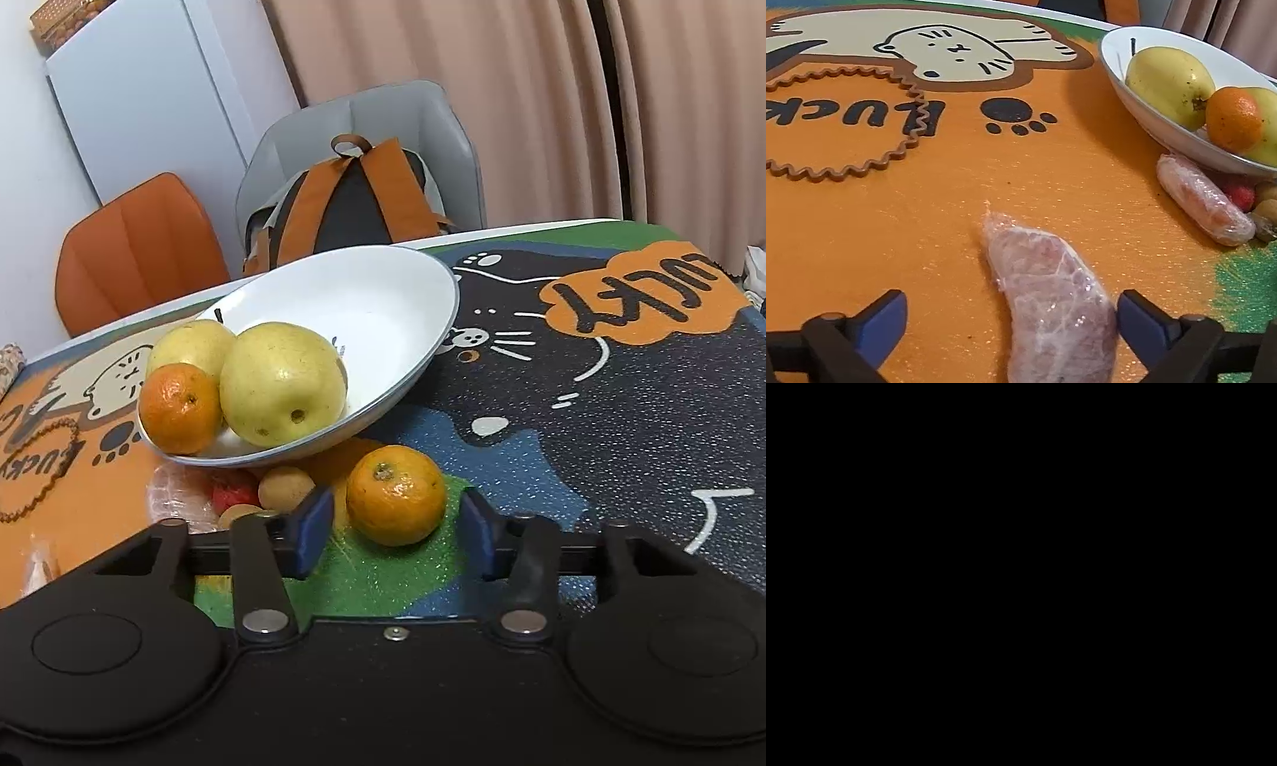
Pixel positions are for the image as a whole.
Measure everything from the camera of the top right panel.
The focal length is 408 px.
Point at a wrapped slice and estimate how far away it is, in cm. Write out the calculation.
Position in the image: (1051, 316)
Endpoints: (1010, 314), (1109, 296)
Size in pixels = √((1109 − 1010)² + (314 − 296)²) = 101 px
Physical size ≈ 3.8 cm
Distance from the camera = focal length × physical size ÷ size in pixels = 408 × 3.8 ÷ 101 = 15.4 cm
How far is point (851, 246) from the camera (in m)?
0.183
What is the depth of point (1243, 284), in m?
0.205
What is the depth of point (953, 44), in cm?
34.1
